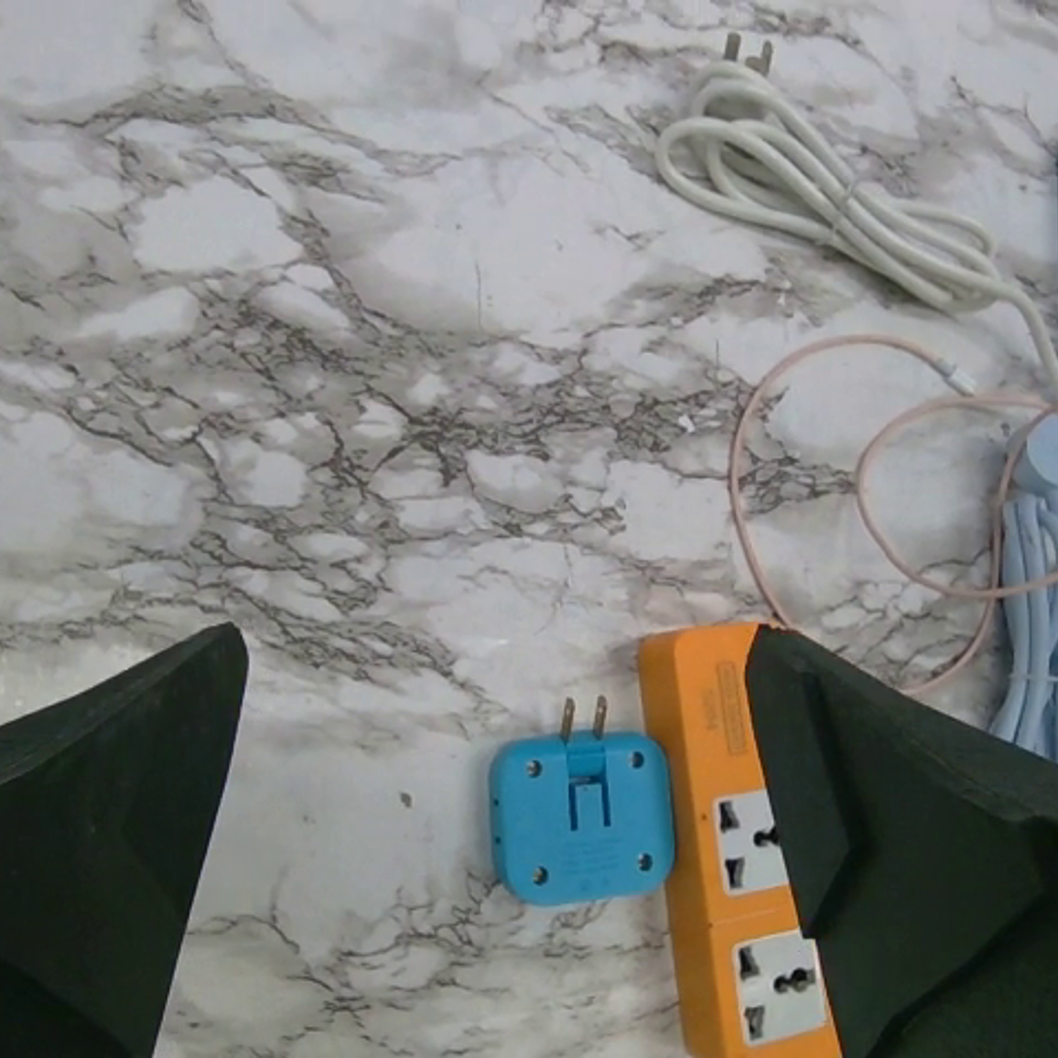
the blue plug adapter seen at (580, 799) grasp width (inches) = 2.6
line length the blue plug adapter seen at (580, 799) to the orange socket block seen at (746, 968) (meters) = 0.083
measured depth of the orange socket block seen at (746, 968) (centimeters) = 30.1
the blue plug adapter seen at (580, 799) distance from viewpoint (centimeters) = 30.6
